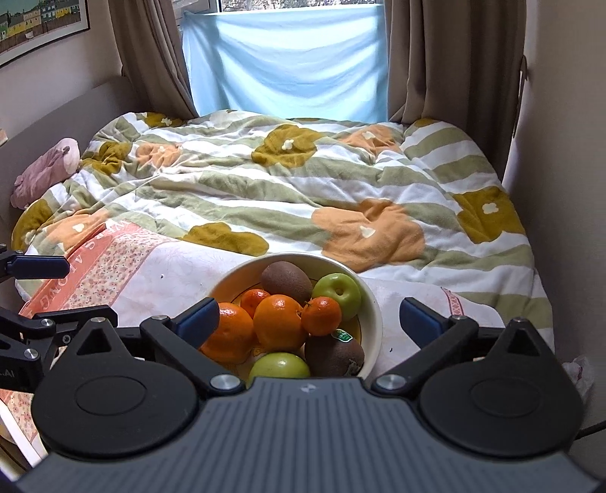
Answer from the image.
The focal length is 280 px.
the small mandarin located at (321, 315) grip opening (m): 0.039
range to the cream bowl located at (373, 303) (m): 0.286
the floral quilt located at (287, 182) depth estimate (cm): 85.3
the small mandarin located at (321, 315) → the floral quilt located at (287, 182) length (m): 0.655
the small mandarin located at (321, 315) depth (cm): 24.3
